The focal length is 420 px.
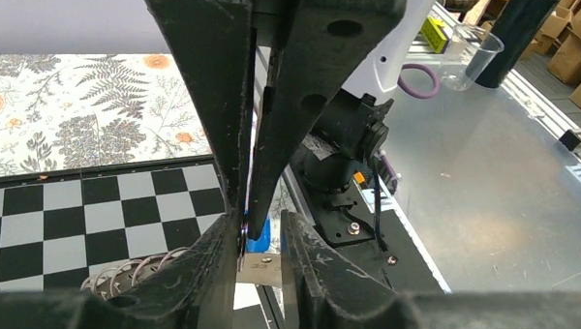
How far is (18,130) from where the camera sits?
1.569 ft

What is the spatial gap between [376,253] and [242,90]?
15.46 inches

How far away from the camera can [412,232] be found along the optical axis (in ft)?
1.659

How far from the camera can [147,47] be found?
26.21 inches

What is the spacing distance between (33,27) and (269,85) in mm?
620

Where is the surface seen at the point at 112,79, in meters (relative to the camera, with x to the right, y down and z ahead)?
(-0.255, -0.121, 0.582)

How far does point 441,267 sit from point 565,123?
1.566ft

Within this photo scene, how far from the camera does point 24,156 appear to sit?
1.489ft

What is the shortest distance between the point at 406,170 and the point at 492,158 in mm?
165

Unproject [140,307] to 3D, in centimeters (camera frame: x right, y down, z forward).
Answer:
(-2.4, 2.3, 6.6)

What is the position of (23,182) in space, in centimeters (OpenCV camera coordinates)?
(-27.2, 1.8, 40.6)

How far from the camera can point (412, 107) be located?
699 mm

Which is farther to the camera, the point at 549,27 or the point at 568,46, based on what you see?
the point at 549,27

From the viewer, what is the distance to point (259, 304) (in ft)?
1.237

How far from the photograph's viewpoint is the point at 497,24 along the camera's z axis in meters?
0.747

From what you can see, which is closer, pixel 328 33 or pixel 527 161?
pixel 328 33

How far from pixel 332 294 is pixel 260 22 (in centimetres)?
6.7

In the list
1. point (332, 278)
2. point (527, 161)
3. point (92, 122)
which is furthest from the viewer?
point (527, 161)

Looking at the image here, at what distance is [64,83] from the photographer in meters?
0.552

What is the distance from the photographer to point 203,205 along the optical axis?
1.442 ft

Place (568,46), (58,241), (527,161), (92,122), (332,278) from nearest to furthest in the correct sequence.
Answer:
(332,278), (58,241), (92,122), (527,161), (568,46)
